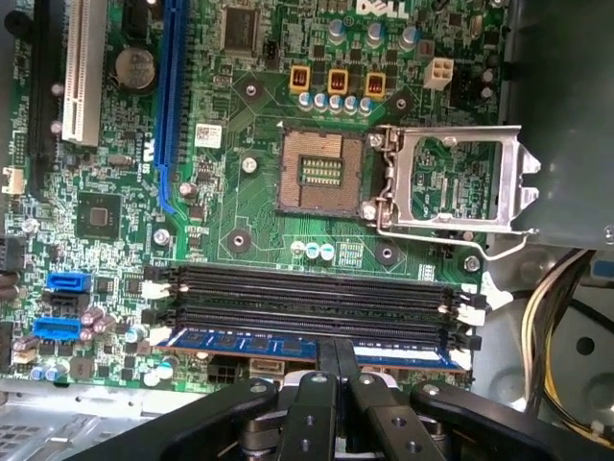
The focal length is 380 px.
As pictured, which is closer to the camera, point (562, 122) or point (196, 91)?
point (562, 122)

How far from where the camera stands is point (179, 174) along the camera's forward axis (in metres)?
0.190

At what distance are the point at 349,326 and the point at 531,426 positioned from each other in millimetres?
103

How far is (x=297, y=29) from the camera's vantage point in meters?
0.188

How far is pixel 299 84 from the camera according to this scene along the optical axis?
185 mm

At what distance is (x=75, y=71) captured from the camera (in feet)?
0.569

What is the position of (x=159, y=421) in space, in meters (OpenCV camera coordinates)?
(-0.036, 0.045, 0.091)

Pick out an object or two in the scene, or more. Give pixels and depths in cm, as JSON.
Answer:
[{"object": "ram", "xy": [289, 347], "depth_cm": 17.7}]

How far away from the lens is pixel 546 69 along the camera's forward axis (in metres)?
0.168

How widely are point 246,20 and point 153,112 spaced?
0.065 m

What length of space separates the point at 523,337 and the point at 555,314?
2.0 cm

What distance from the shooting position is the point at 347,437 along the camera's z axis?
0.363 feet

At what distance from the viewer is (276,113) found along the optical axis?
0.620 feet

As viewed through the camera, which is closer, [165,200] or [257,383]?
[257,383]

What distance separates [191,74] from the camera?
0.618 feet

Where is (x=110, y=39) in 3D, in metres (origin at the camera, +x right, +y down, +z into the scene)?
(-0.098, -0.097, 0.186)

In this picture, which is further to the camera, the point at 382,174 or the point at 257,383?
the point at 382,174

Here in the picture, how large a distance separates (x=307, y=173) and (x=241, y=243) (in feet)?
0.158
